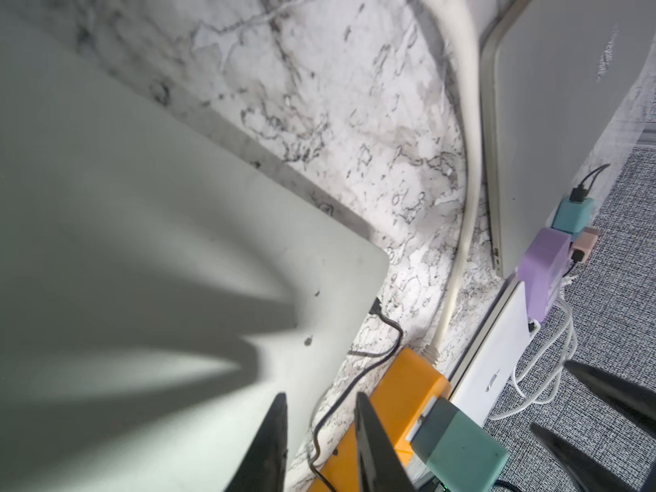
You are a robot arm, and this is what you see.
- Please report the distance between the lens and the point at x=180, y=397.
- 8.0cm
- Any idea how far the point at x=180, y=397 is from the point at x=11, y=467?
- 3.5cm
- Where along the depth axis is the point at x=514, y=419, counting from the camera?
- 66.0cm
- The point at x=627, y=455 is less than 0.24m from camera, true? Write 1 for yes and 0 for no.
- 0
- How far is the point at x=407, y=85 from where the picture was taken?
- 11.4cm
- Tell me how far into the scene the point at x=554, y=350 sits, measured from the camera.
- 63.4cm
